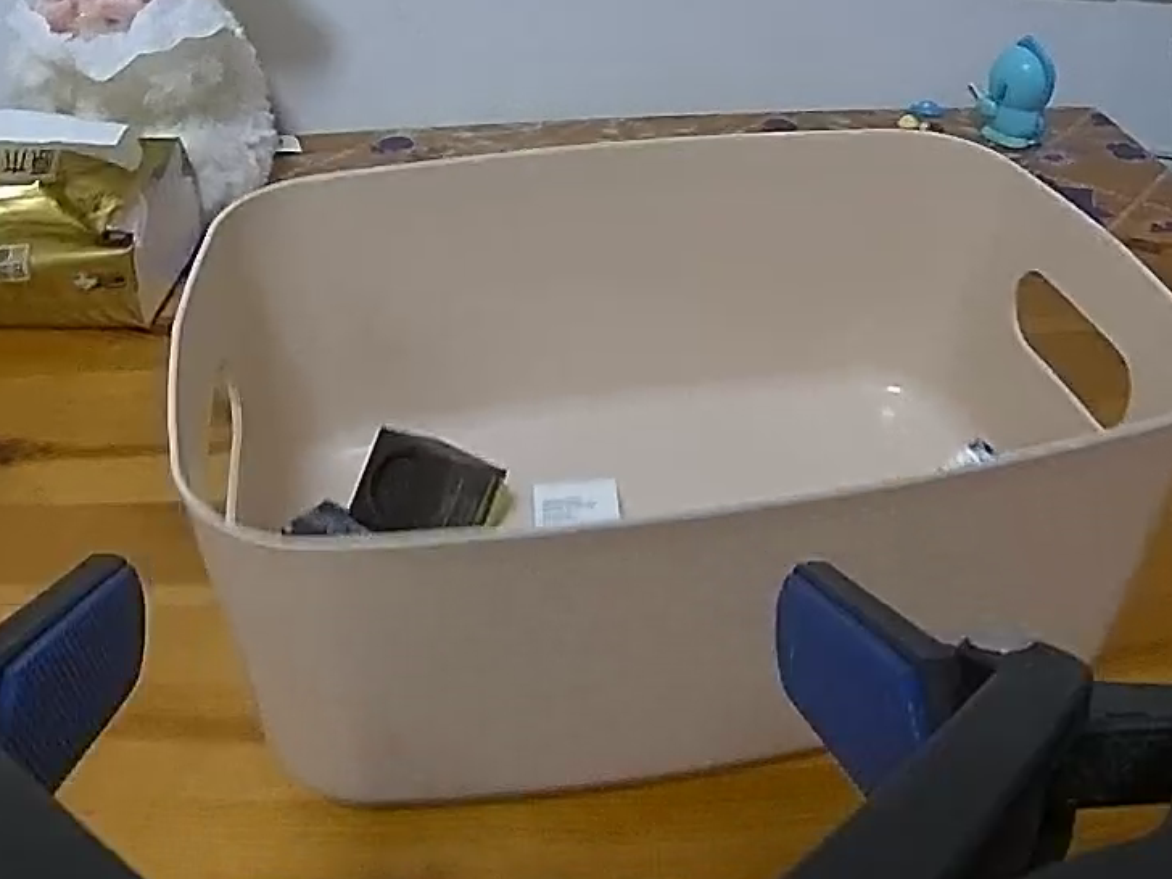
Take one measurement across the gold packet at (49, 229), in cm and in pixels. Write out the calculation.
Real size ≈ 9.1 cm
Edge pixels: (49, 145), (49, 326)
Size in the image = 326 - 145 = 181 px
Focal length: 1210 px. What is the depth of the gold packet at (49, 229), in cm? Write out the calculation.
Depth = focal length × real size / size in the image = 1210 × 9.1 / 181 = 60.8 cm
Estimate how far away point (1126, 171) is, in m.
0.692
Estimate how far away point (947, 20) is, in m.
0.762
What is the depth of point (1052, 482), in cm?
27.4
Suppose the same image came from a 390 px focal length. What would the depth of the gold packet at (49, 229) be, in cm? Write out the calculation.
Depth = focal length × real size / size in the image = 390 × 9.1 / 181 = 19.6 cm
